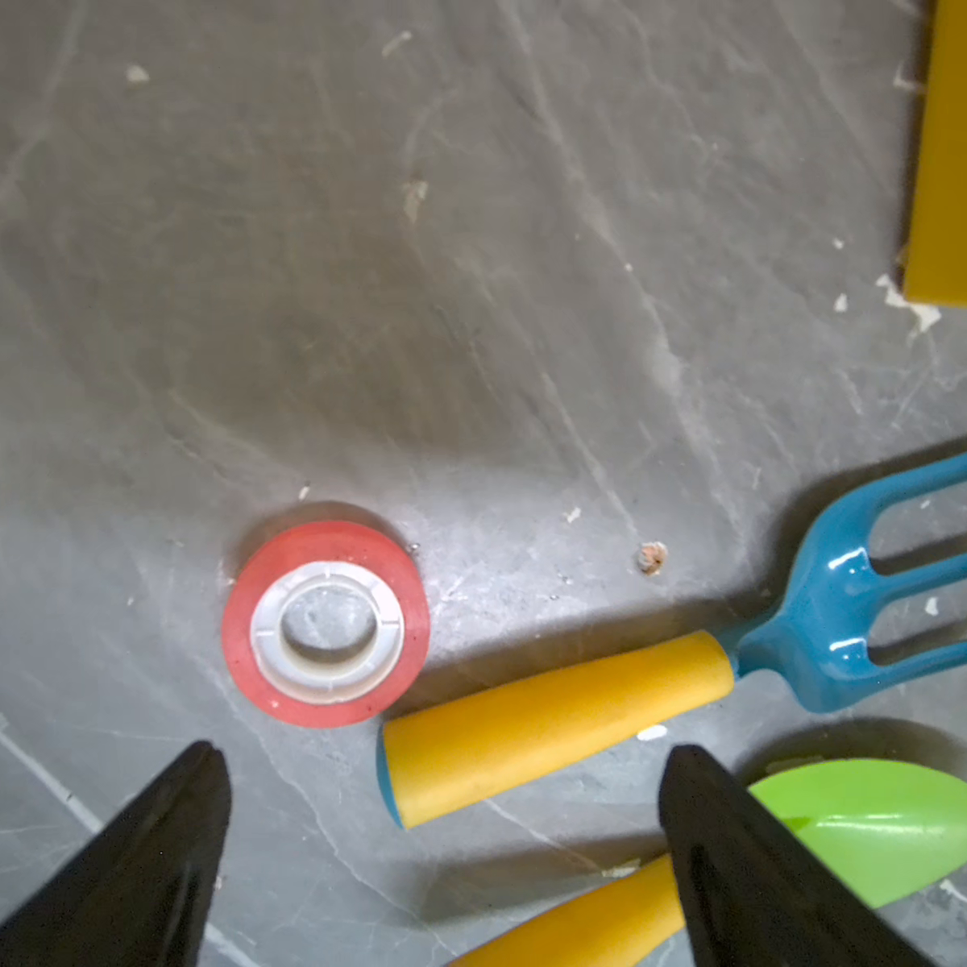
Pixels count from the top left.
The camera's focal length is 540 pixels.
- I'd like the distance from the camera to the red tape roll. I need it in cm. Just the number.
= 14.1
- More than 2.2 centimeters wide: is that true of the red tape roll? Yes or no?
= Yes.
